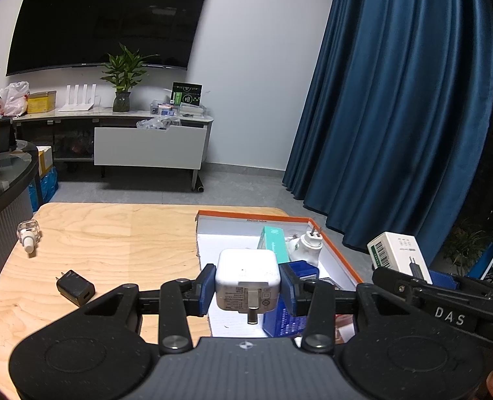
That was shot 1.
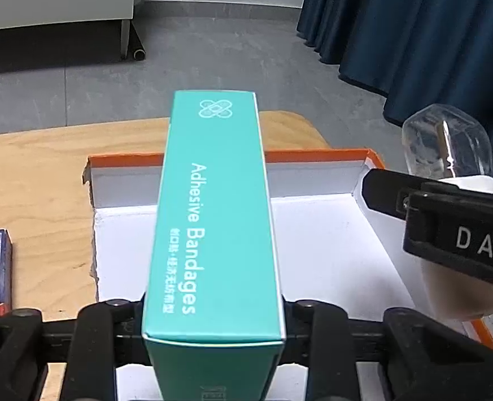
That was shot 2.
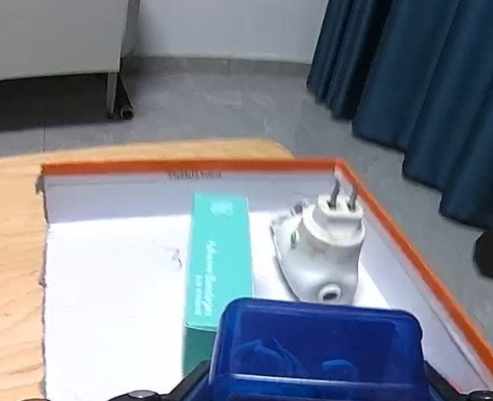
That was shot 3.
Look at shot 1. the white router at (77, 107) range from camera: 114.9 centimeters.
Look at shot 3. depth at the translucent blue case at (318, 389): 11.1 centimeters.
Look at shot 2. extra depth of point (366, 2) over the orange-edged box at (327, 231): 88.6 centimeters.
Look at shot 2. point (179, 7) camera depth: 151.5 centimeters.
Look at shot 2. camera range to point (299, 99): 124.4 centimeters.
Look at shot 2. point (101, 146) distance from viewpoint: 34.7 centimeters.
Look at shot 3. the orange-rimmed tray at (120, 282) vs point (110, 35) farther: Point (110, 35).
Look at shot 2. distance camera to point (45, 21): 95.0 centimeters.
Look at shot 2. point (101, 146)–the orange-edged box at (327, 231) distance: 20.2 centimeters.
